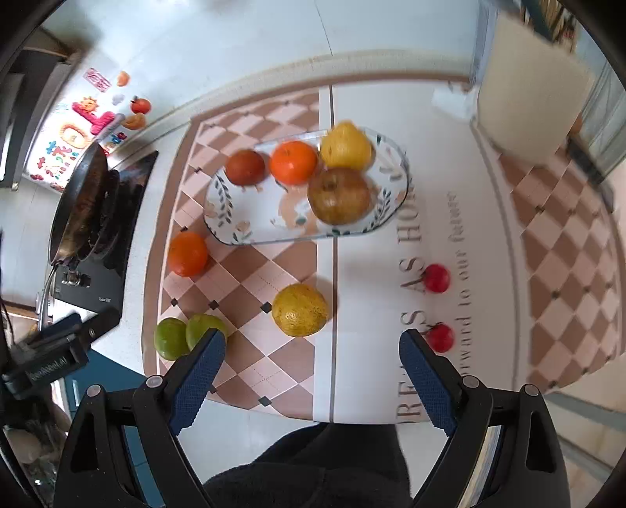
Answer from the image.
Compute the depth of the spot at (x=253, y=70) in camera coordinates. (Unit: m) about 0.348m
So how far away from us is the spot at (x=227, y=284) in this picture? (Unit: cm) about 31.0cm
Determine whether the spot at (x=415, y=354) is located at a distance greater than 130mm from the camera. no
